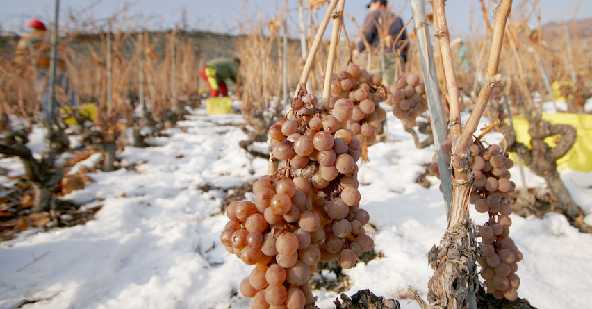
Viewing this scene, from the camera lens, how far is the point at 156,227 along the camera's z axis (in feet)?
6.30

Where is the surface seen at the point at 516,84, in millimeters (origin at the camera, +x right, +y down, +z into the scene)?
(2882, -918, 3878)

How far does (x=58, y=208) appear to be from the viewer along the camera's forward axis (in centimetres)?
215

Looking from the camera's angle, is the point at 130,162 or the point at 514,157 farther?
the point at 130,162

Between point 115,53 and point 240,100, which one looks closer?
point 115,53

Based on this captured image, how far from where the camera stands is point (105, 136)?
3.18 meters

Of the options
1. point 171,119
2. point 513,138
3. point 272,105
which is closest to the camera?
point 513,138

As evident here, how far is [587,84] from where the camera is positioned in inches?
248

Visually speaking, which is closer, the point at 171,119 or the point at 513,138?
the point at 513,138

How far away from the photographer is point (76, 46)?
427 inches

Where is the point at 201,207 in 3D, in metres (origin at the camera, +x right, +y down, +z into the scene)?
(-0.69, 0.39, 2.19)

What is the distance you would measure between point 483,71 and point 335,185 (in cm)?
527

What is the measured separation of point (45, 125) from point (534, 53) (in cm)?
534

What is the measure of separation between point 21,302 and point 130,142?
320cm

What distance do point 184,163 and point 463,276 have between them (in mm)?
3121

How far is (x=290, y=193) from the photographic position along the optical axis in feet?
1.66

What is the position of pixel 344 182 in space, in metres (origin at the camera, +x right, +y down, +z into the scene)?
(0.09, 0.05, 0.57)

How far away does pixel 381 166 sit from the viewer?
2.54m

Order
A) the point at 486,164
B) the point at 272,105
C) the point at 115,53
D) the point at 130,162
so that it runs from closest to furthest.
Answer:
1. the point at 486,164
2. the point at 130,162
3. the point at 115,53
4. the point at 272,105

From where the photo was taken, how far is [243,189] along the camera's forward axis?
7.94 feet

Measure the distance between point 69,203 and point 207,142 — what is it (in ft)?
5.86

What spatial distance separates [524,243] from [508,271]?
0.93 metres

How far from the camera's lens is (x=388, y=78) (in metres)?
3.66
